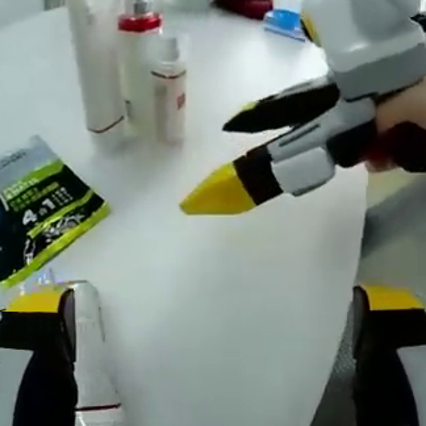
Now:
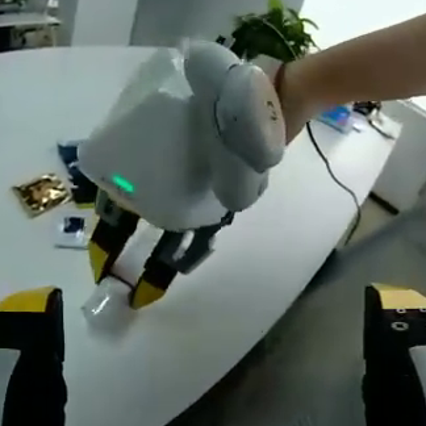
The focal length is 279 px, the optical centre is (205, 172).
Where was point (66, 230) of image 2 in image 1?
hidden
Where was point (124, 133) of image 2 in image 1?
moved
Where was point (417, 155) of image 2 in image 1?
hidden
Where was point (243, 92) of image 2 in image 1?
moved
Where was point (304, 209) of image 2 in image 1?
hidden
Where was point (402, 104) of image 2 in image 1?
out of view
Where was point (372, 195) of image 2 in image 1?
hidden
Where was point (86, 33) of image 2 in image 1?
out of view
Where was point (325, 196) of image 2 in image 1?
hidden
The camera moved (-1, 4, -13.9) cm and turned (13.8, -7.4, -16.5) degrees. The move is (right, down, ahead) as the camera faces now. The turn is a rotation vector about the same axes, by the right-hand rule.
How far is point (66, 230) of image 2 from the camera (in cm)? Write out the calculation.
Match in image 1: hidden, so can't triangulate
Depth: about 26.6 cm
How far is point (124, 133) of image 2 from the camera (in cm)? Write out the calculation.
Match in image 1: it moved, so can't triangulate
Depth: about 9.9 cm
